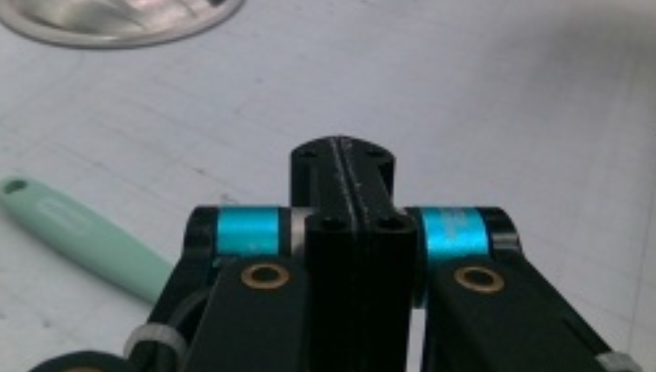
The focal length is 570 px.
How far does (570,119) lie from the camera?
27.4cm

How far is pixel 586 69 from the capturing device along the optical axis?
310 mm

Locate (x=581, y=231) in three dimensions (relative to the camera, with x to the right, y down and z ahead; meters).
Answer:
(0.093, 0.017, 0.219)

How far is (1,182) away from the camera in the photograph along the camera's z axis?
19.8cm

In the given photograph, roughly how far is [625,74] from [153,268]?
0.264m

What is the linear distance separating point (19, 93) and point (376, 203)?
8.95 inches

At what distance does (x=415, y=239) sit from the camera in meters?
0.076

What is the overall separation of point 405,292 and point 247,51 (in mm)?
238

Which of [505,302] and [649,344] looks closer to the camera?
[505,302]

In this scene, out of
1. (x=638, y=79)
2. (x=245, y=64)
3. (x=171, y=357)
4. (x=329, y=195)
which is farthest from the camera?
(x=638, y=79)

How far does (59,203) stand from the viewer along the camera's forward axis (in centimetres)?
19.3

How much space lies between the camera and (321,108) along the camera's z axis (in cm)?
26.1

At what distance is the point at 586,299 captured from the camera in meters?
0.197

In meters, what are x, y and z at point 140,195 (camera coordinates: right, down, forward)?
(-0.071, 0.003, 0.210)

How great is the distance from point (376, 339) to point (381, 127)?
18.5 centimetres

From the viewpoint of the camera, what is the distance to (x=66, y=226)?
185 mm

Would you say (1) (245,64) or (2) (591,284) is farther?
(1) (245,64)
